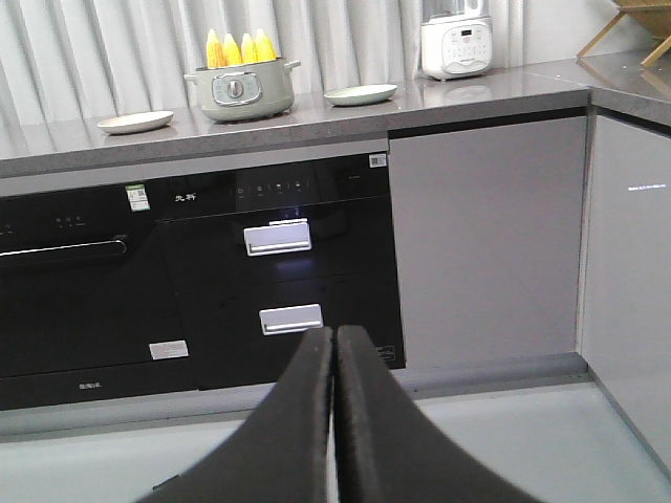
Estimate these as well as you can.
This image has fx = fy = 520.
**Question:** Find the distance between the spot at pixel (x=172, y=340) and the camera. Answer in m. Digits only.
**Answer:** 1.43

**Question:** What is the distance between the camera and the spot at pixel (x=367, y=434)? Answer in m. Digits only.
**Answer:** 0.07

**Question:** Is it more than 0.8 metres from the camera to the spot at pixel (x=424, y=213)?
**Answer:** yep

